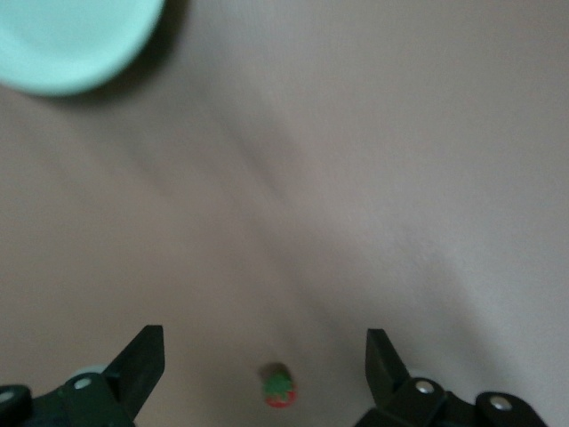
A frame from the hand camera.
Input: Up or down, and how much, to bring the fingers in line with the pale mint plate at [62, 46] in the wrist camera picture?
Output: Up 18.7 centimetres
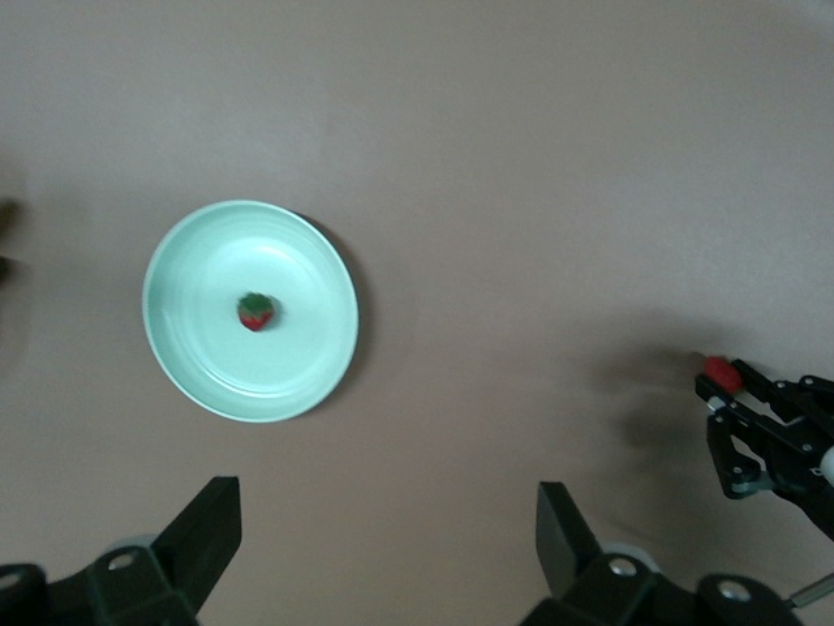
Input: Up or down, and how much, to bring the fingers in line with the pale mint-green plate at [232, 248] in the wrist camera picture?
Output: Up 10.0 centimetres
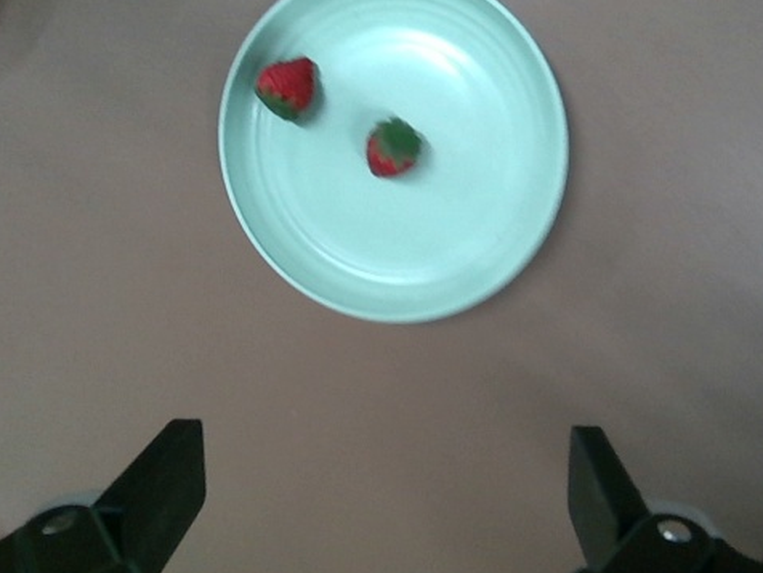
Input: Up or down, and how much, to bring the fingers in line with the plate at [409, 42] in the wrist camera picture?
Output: Up 14.8 centimetres
